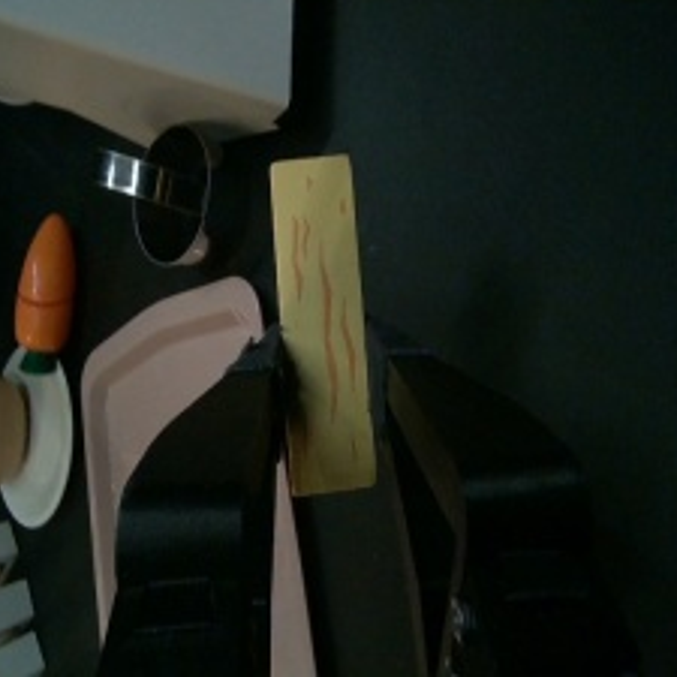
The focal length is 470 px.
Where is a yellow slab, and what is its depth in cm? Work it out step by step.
Pixel: (314, 200)
Endpoints: (283, 328), (361, 323)
Size in the image = √((361 - 283)² + (328 - 323)²) = 78 px
Real size ≈ 2.1 cm
Distance from the camera = focal length × real size / size in the image = 470 × 2.1 / 78 = 12.7 cm
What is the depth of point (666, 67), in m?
0.164
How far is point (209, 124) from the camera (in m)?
0.240
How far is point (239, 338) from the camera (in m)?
0.253
